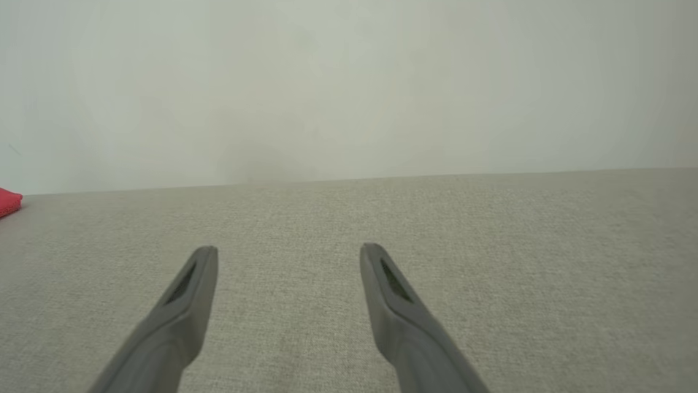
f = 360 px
[INFO] further back: the spot at pixel <492, 218> or the spot at pixel <288, 321>: spot at pixel <492, 218>
[INFO] the spot at pixel <352, 166> vs the spot at pixel <179, 363> farther: spot at pixel <352, 166>
[INFO] measured distance the spot at pixel <179, 363> to the spot at pixel <100, 90> (millimetres): 610
